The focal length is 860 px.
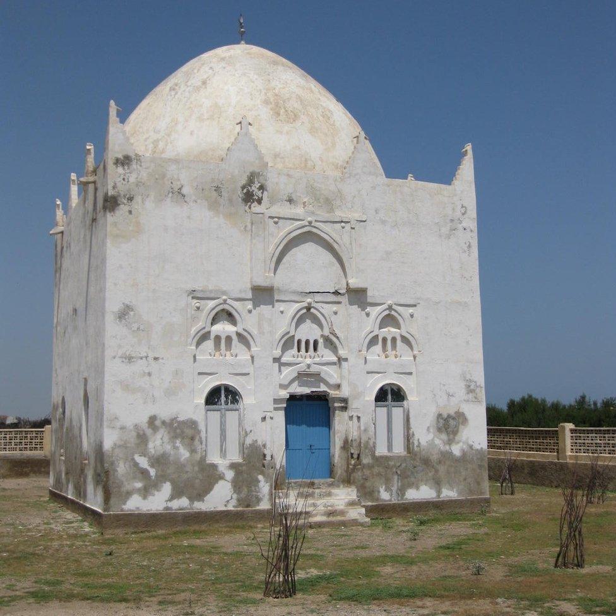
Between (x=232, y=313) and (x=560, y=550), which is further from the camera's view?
(x=232, y=313)

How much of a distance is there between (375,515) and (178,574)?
19.4ft

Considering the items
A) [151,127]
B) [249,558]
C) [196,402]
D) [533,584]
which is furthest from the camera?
[151,127]

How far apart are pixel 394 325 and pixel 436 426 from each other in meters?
2.20

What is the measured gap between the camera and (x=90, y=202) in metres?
16.8

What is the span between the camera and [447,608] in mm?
9141

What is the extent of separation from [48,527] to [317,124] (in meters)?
9.59

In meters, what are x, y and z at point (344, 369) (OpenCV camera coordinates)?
(0.71, 1.19, 16.56)

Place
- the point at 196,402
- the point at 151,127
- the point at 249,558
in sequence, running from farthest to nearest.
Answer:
1. the point at 151,127
2. the point at 196,402
3. the point at 249,558

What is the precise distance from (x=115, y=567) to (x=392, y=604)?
4294mm

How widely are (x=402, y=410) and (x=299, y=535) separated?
3.80 m

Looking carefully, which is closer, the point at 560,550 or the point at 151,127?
the point at 560,550

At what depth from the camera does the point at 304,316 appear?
16.5 m

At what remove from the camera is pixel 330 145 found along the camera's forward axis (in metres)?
18.0

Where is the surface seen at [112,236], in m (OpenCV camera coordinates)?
(-3.45, -1.27, 15.14)

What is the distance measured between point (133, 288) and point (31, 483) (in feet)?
37.8

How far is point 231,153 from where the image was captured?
637 inches

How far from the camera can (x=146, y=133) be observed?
59.4ft

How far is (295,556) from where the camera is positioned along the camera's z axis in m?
12.1

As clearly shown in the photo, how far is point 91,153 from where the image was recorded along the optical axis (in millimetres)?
17109

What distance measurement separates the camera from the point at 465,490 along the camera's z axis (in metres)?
17.2

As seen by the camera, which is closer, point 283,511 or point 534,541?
point 283,511

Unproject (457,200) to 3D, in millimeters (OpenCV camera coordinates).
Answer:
(3142, -2256, 17969)
